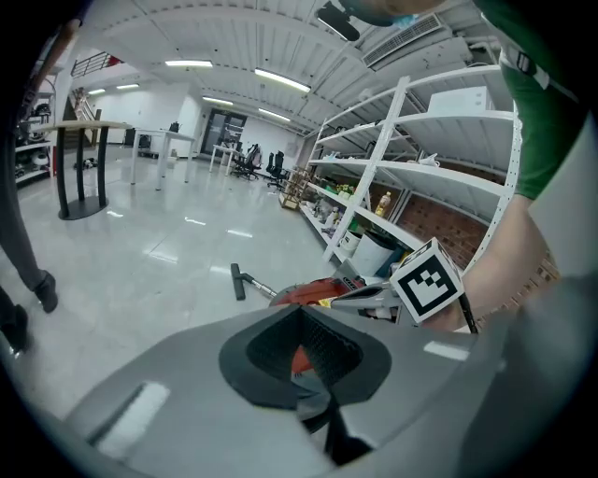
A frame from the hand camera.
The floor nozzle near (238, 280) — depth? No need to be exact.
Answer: 29 inches, roughly.
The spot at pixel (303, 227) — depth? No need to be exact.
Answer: 80 inches, roughly.
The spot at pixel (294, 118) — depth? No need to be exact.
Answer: 169 inches, roughly.
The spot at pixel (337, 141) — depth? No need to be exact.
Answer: 79 inches, roughly.
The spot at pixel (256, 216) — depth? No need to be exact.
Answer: 70 inches, roughly.
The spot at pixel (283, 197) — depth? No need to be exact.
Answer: 110 inches, roughly.
